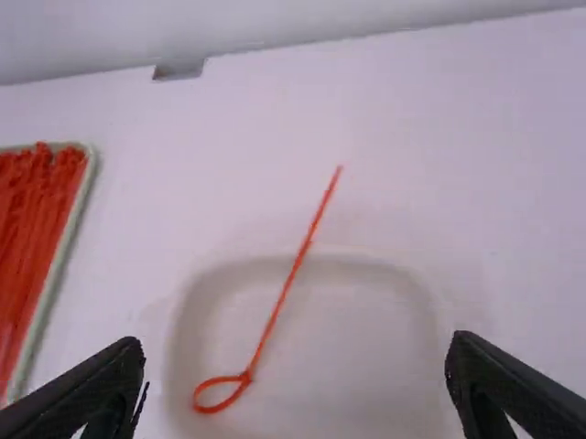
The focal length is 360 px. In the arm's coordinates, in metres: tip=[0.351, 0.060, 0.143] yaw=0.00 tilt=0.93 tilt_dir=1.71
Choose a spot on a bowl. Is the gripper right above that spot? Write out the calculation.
Bowl: at (403, 293)
Spot straight below the gripper: (346, 383)
Error right in the picture ≈ 0.046 m
Error up in the picture ≈ 0.058 m
Picture right, in the arm's axes = (cos(yaw), sin(yaw)) = (cos(0.00), sin(0.00)) = (1.000, 0.000)
Picture up, in the arm's axes = (-sin(yaw), cos(yaw)) = (0.000, 1.000)
Move = error right × picture right + error up × picture up = 0.046 × (1.000, 0.000) + 0.058 × (0.000, 1.000) = (0.046, 0.058) m
Target = tip + move = (0.351, 0.060) + (0.046, 0.058) = (0.397, 0.118) m
Distance to move = √(0.046² + 0.058²) = 0.074 m
Lined up (within 0.02 m)? 0.074 ≥ 0.02, so no
